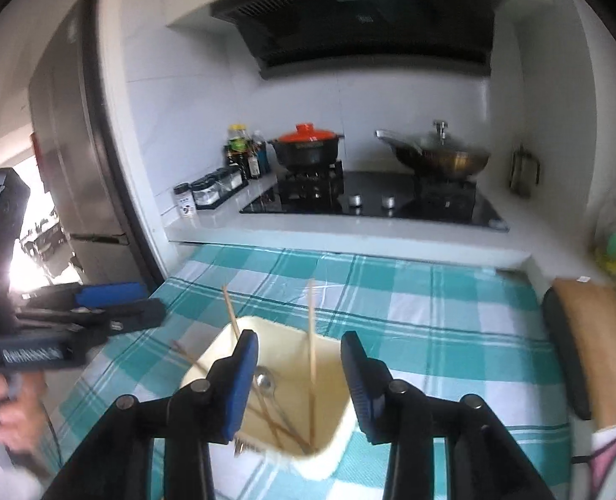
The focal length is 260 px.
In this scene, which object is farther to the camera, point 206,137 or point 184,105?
point 206,137

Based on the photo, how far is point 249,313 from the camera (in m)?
0.470

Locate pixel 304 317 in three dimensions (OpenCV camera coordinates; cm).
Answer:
(-0.5, 12.0, 44.9)

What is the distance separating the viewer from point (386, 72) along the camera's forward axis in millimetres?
801

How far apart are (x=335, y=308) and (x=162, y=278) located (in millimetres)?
658

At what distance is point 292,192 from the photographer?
814mm

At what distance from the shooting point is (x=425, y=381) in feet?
1.010

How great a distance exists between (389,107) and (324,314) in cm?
85.0

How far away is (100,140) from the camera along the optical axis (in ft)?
1.838

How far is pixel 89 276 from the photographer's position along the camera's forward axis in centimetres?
117.9

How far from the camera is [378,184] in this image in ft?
2.740

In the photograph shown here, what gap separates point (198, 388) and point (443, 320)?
0.433m

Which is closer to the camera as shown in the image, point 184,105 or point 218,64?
point 184,105

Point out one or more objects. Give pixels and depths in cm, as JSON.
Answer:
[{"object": "container", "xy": [285, 398], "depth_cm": 27.9}]

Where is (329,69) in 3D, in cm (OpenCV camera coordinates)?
(9.1, -69.8, 82.1)

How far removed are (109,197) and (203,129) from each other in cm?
43.9

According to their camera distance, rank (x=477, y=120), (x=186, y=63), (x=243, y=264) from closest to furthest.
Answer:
(x=243, y=264) < (x=186, y=63) < (x=477, y=120)

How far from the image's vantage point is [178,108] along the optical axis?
28.83 inches
